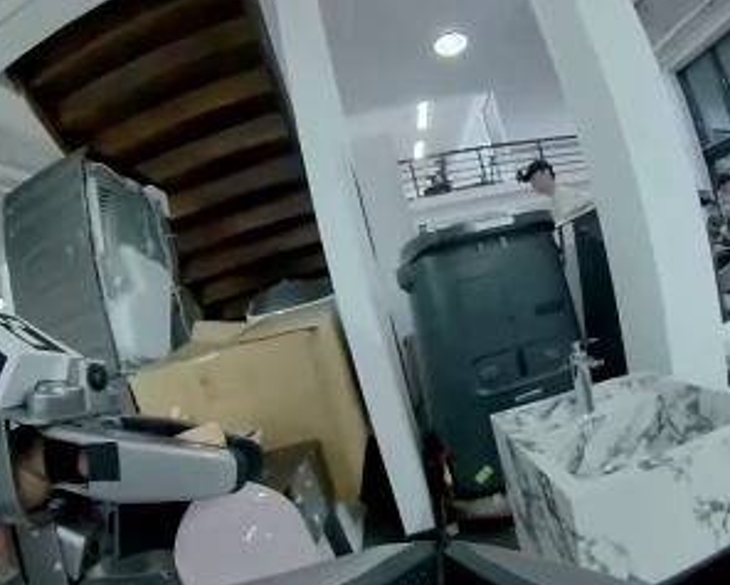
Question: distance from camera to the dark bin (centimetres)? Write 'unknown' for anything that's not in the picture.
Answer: 114.4 centimeters.

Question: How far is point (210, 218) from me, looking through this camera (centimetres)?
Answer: 261.1 centimeters.

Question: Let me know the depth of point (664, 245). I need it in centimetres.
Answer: 81.0 centimeters.

